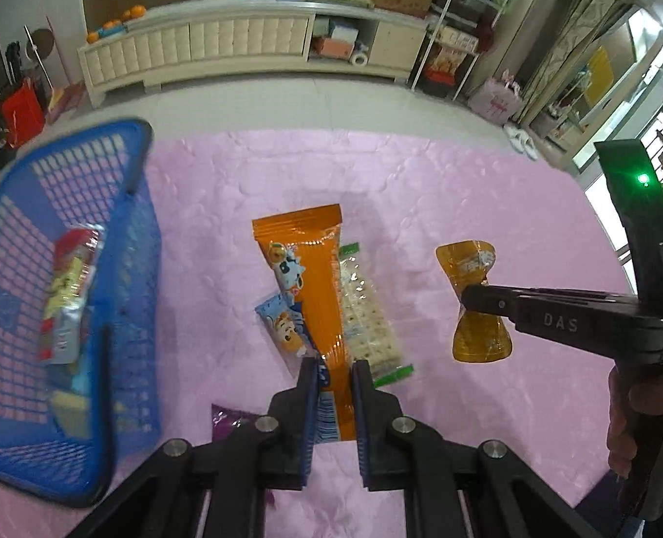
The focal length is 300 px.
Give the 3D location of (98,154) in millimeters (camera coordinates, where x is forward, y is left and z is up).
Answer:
(180, 194, 101)

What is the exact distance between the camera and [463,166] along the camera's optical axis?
0.425m

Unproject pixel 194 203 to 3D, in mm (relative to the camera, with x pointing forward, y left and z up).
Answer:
(306, 153, 76)

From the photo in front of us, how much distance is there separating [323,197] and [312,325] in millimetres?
246

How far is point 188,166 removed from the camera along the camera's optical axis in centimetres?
33.0

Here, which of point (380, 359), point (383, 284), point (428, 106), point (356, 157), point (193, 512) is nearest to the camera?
point (193, 512)

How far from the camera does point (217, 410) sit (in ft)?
0.700

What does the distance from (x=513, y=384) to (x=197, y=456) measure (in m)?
0.324

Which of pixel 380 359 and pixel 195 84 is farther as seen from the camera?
pixel 195 84

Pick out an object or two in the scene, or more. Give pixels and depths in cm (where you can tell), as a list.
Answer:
- orange packet [310, 293]: 11.9 cm
- blue basket [12, 430]

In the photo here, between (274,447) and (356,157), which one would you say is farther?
(356,157)

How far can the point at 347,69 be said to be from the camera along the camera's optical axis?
125.3 cm

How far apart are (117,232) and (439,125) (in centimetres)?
143.0

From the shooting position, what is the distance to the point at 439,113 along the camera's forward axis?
1.300m

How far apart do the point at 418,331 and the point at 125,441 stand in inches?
10.53

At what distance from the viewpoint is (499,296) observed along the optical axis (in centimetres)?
17.4

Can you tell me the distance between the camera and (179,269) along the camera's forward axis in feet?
0.875

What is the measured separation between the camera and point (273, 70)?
1221mm
